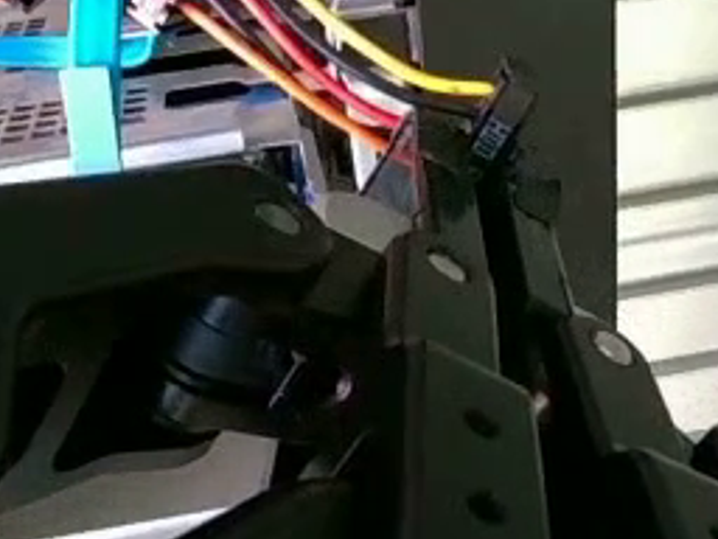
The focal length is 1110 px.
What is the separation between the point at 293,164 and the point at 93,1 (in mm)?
62

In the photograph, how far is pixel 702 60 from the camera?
0.40 m

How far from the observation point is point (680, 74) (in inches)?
15.63

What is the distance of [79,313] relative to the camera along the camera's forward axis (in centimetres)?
9.2

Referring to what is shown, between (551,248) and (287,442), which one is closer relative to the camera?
(287,442)

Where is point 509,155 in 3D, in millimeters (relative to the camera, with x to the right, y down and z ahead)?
(22, -16, 160)

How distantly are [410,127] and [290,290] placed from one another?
0.06 meters

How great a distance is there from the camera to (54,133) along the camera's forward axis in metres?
0.24

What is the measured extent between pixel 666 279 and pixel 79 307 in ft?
1.23

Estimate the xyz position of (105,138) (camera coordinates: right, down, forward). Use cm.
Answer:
(-4.3, -2.2, 18.9)

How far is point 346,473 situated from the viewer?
9.3 cm

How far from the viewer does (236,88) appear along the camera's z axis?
0.843 feet

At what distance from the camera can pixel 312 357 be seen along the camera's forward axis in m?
0.12

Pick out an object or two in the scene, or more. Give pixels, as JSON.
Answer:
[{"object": "cable plug", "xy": [497, 108]}]

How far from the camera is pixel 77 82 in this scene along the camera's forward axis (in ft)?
0.60

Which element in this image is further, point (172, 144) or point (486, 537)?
point (172, 144)

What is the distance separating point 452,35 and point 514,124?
4.6 centimetres

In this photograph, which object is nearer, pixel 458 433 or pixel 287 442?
pixel 458 433
